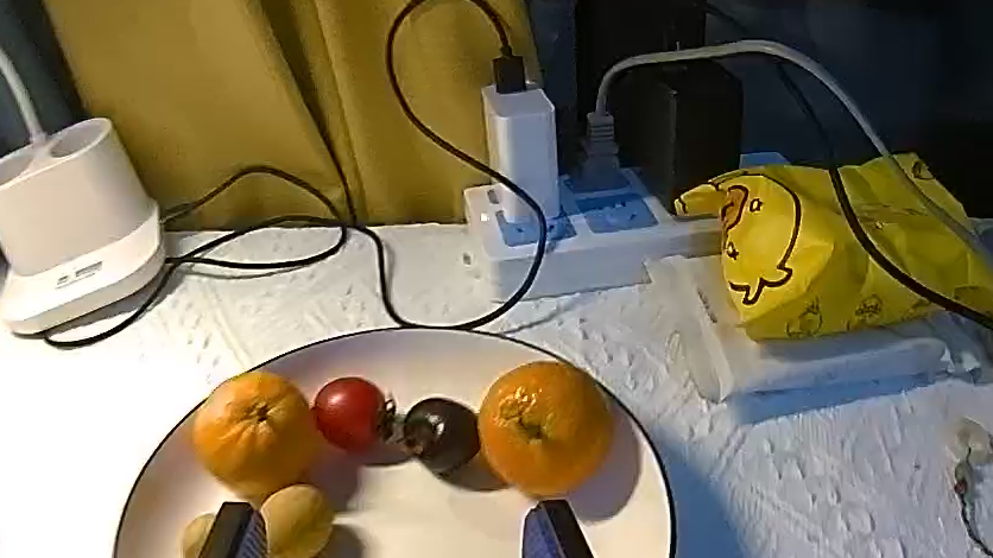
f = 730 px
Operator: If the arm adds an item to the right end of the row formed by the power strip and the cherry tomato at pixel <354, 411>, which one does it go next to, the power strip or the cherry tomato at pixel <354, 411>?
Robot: the power strip
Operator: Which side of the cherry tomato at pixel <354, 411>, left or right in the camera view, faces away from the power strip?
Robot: left
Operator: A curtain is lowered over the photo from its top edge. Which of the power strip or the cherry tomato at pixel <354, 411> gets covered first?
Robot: the power strip
